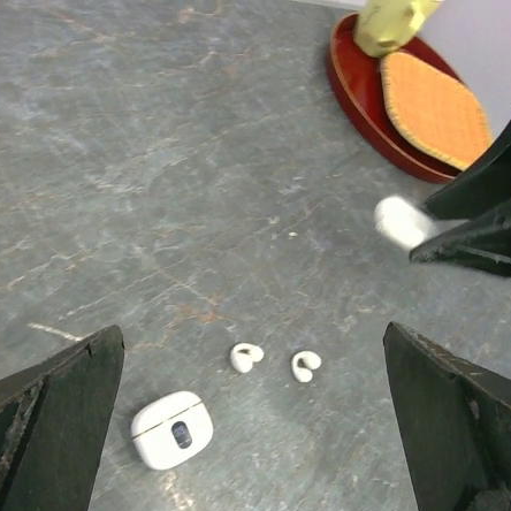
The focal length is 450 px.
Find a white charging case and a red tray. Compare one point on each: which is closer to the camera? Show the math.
White charging case: pixel (174, 428), depth ~ 30.5 cm
Red tray: pixel (352, 71), depth ~ 64.1 cm
Comparison: 30.5 < 64.1
Closer to the camera: white charging case
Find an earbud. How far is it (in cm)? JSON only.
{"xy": [245, 353], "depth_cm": 37.0}
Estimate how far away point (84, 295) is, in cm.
33.8
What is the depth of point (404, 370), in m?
0.128
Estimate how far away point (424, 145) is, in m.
0.594
